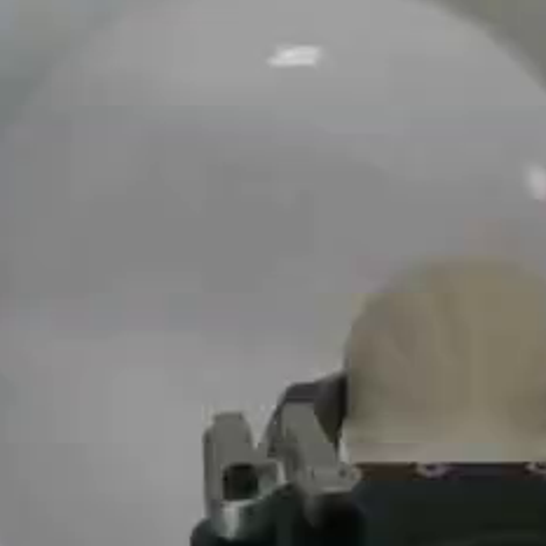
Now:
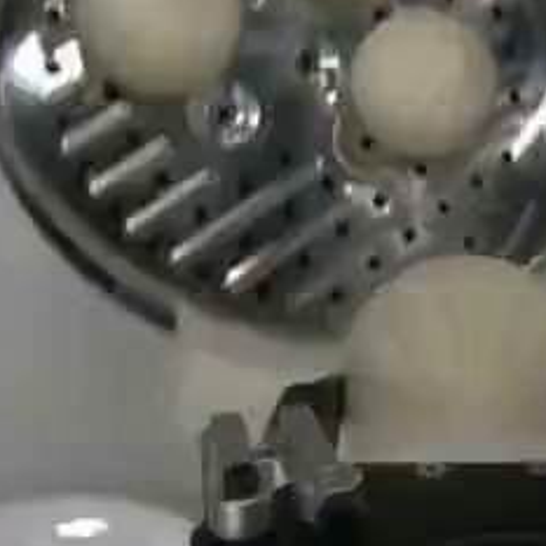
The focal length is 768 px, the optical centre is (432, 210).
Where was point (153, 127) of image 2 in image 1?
out of view
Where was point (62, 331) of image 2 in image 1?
out of view
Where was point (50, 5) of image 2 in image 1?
out of view
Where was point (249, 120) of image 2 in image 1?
out of view
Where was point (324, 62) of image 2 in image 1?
out of view
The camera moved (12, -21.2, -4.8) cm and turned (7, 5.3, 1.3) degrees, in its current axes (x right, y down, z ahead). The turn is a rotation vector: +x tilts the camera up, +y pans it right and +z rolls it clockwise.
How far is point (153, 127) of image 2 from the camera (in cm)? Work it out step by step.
In image 1: out of view, so can't triangulate
Estimated depth: about 35.2 cm
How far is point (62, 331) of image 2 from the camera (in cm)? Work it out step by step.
In image 1: out of view, so can't triangulate
Estimated depth: about 45.3 cm
